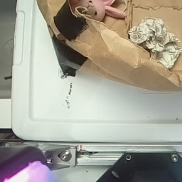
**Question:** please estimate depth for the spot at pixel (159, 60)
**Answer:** 25.4 cm or so.

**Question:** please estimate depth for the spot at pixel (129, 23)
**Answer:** 28.1 cm or so.

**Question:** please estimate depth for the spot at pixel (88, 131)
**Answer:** 28.8 cm or so.

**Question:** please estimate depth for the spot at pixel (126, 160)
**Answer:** 26.2 cm or so.

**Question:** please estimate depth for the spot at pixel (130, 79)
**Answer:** 18.1 cm or so.

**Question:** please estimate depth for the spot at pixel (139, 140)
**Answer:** 27.5 cm or so.

